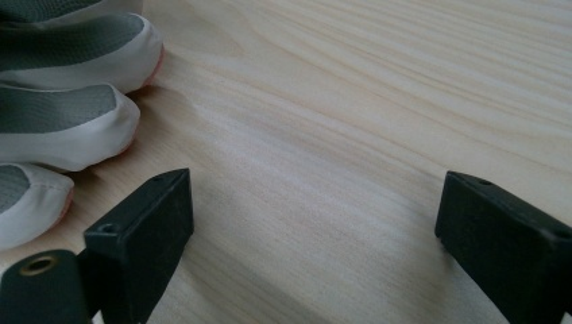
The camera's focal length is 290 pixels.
In the depth comparison of the spot at pixel (204,309) and the spot at pixel (274,30), the closer one is the spot at pixel (204,309).
From where the picture was taken, the spot at pixel (513,142) is about 12 cm away.
Comparing the spot at pixel (31,231) and the spot at pixel (150,209), the more distant object is the spot at pixel (31,231).
As for the spot at pixel (337,154) and the spot at pixel (132,236), the farther away is the spot at pixel (337,154).
Measured in 3D, the distance from the spot at pixel (132,236) to the spot at pixel (204,309) is 4 cm.
The segment joining the spot at pixel (337,154) and the spot at pixel (513,142) has a length of 7 cm.
